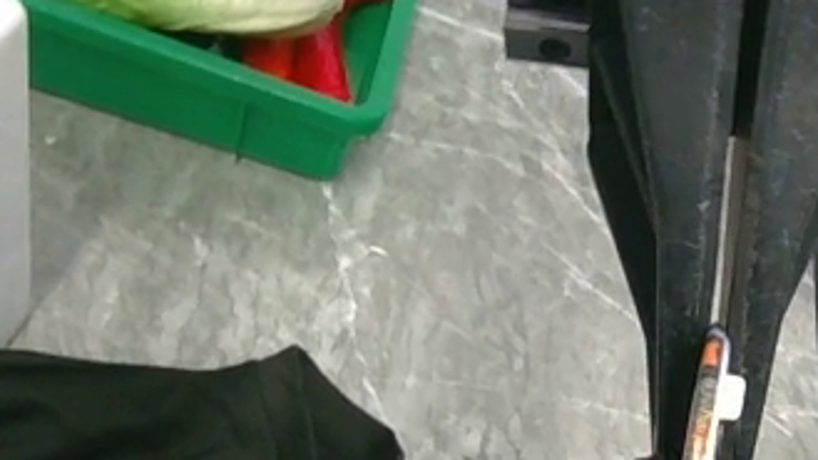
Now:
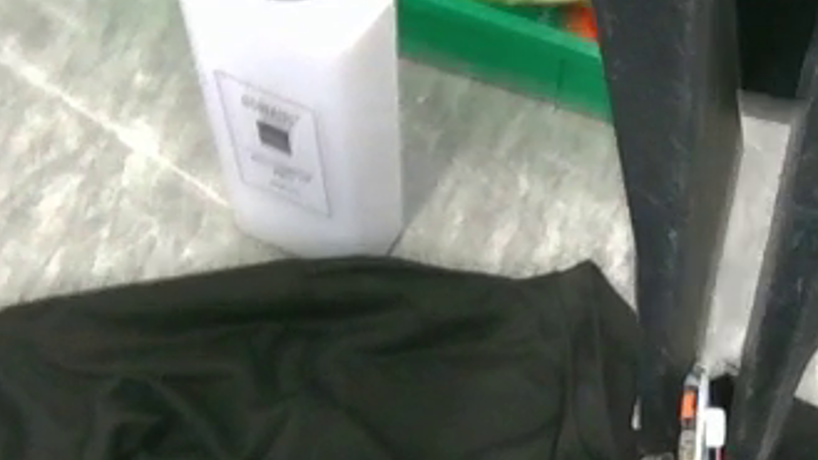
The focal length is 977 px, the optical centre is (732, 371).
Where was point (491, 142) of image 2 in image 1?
[153, 199]
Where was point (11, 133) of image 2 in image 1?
out of view
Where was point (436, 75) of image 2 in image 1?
[71, 113]
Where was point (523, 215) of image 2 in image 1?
[202, 289]
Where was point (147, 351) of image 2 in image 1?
out of view
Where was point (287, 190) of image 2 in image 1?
out of view
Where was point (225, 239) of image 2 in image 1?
out of view
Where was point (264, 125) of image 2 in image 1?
out of view
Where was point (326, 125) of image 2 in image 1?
out of view
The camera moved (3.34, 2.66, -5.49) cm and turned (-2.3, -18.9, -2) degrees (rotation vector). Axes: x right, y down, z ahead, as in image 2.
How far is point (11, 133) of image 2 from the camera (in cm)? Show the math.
In image 1: out of view, so can't triangulate
Estimated depth: about 50.0 cm
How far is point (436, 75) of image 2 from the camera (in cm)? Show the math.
In image 1: (71, 113)
Lens distortion: too large to triangulate
Estimated depth: about 59.6 cm
